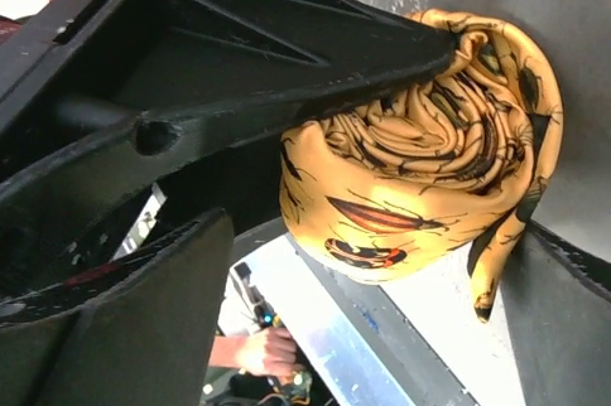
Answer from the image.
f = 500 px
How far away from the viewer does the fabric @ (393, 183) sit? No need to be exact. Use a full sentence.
The estimated depth of the fabric @ (393, 183) from the camera is 5in.
